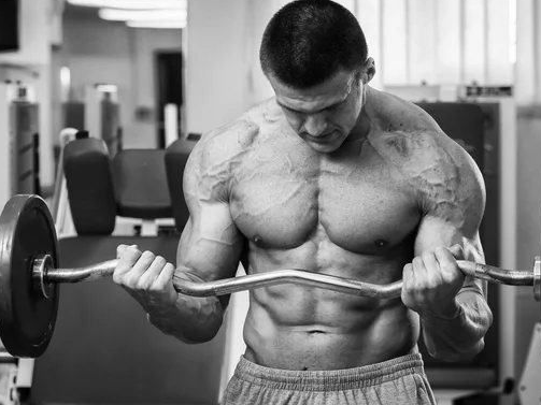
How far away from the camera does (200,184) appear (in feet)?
7.07

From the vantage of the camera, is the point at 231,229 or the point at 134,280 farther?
the point at 231,229

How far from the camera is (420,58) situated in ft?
17.4

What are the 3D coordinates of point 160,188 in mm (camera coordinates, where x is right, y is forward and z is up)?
(-392, 3600, 50)

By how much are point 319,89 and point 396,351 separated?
1.92ft

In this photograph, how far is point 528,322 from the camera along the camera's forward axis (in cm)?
525

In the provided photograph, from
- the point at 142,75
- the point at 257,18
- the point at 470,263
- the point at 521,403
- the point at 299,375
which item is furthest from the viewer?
the point at 142,75

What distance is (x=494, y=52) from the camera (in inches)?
204

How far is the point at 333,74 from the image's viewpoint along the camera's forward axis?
1.88 m

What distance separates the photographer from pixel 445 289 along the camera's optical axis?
5.48 ft

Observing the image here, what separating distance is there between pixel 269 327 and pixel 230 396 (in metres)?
0.17

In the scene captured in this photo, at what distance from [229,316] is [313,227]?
149cm

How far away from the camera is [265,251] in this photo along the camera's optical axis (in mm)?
2116

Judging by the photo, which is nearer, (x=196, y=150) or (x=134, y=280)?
(x=134, y=280)

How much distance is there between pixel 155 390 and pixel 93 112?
3.14 meters

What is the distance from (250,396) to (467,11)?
3.57 meters

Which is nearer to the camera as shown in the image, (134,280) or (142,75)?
(134,280)

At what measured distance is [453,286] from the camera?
1.67m

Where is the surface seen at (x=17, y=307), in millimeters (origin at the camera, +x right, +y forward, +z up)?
(-468, 1866, -195)

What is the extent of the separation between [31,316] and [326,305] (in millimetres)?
593

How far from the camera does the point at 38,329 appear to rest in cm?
201

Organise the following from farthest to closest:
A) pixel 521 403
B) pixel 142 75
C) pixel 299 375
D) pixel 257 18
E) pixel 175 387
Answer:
pixel 142 75
pixel 257 18
pixel 521 403
pixel 175 387
pixel 299 375

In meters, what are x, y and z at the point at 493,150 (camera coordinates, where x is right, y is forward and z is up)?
(1.03, 4.69, 0.24)
